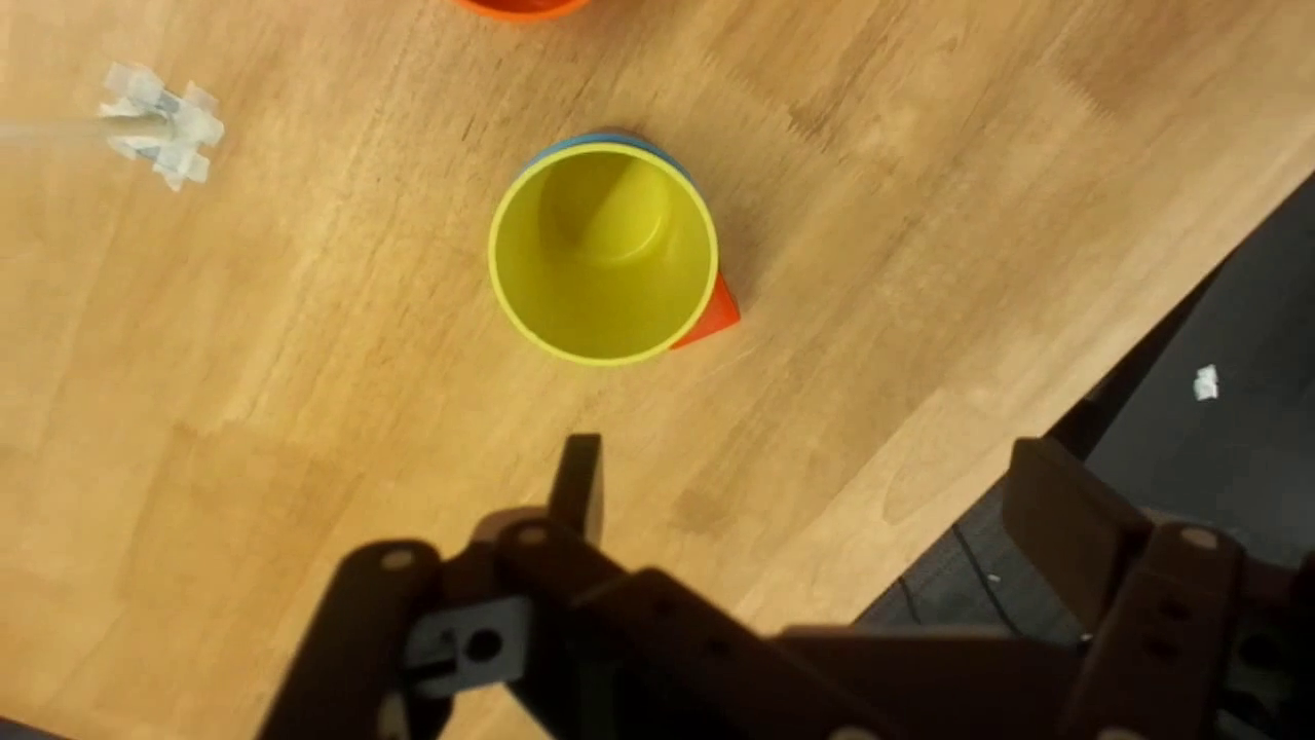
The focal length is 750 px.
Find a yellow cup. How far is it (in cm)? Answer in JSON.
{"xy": [605, 258], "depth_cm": 36.0}
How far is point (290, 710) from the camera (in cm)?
8.1
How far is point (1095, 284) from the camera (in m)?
0.379
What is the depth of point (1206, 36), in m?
0.328
